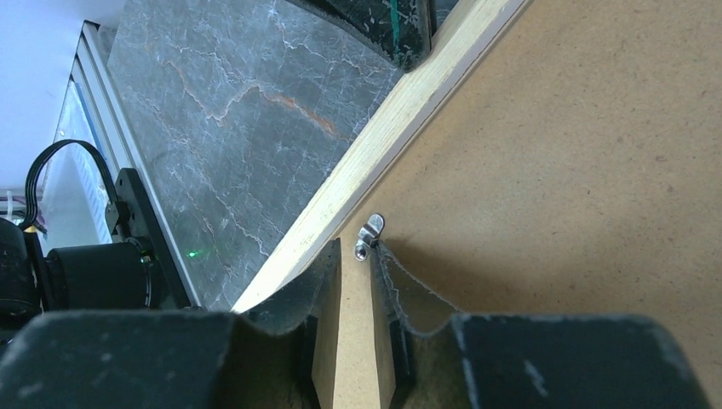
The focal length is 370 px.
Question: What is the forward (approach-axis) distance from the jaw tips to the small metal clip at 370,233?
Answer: Approximately 0.7 cm.

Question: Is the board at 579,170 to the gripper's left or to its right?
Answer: From what I can see, right.

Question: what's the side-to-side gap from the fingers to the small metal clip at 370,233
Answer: 0.6 cm to the right, approximately.

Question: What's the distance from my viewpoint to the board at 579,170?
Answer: Looks like 10.7 cm.

